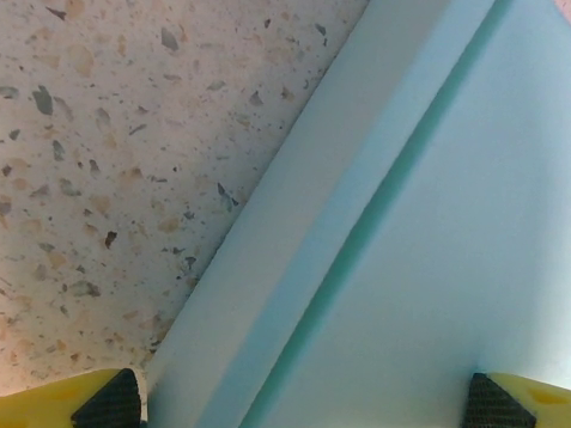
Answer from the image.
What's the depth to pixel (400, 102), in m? About 0.075 m.
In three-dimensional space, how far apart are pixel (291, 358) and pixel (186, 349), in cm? Just about 2.4 cm.
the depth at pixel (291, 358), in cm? 8.0 cm, roughly.
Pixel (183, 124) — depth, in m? The camera is 0.098 m from pixel (183, 124).
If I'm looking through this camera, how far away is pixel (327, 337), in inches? Pixel (327, 337) sits about 3.2 in away.
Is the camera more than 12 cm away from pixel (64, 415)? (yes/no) no
